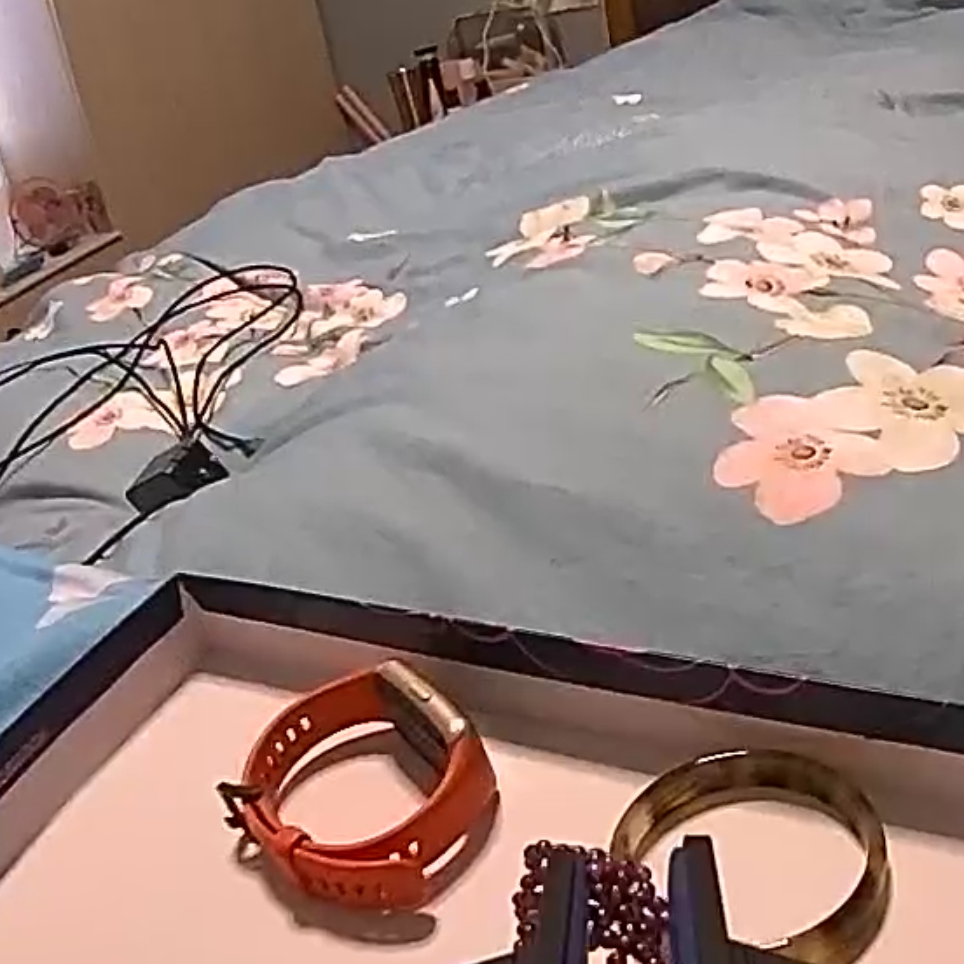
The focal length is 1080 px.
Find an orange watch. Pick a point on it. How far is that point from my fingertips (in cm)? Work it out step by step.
Where the fingertips would meet: pixel (627, 913), depth ≈ 12.9 cm
Orange watch: pixel (385, 870), depth ≈ 23.3 cm
Ahead = object depth - fingertip depth = 23.3 - 12.9 = 10.4 cm
Right of the fingertips ≈ -5.4 cm
Down from the fingertips ≈ 2.0 cm
Distance = √(ahead² + right² + down²) = √(10.4² + (-5.4)² + 2.0²) = 11.9 cm
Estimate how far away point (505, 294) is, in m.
0.665
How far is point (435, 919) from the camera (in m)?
0.238
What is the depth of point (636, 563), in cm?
45.9
